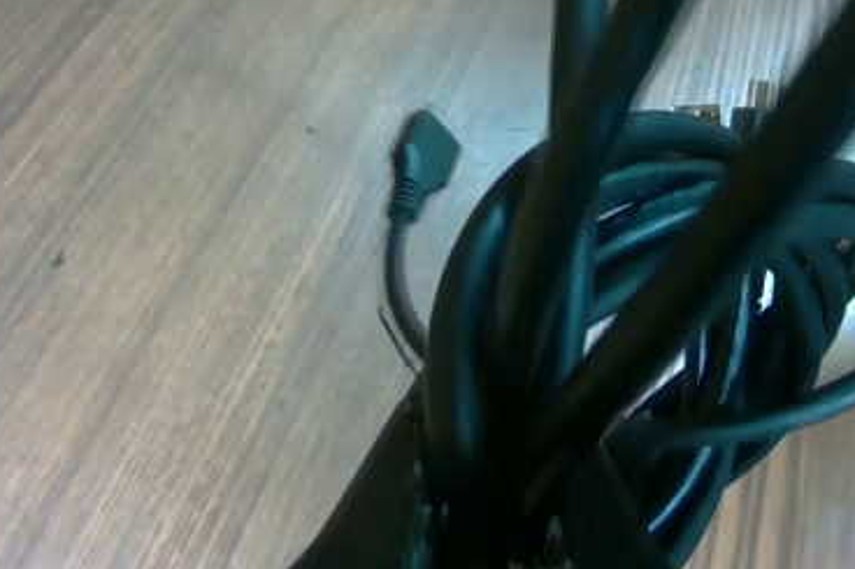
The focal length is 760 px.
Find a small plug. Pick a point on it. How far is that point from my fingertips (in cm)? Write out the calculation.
Where the fingertips would meet: at (482, 440), depth ≈ 9.5 cm
Small plug: at (428, 149), depth ≈ 39.6 cm
Forward = object depth − fingertip depth = 39.6 − 9.5 = 30.1 cm
Right of the fingertips ≈ -3.1 cm
Down from the fingertips ≈ -4.7 cm
Distance = √(forward² + right² + down²) = √(30.1² + (-3.1)² + (-4.7)²) = 30.6 cm
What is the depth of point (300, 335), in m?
0.336
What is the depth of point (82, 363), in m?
0.304
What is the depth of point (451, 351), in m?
0.090
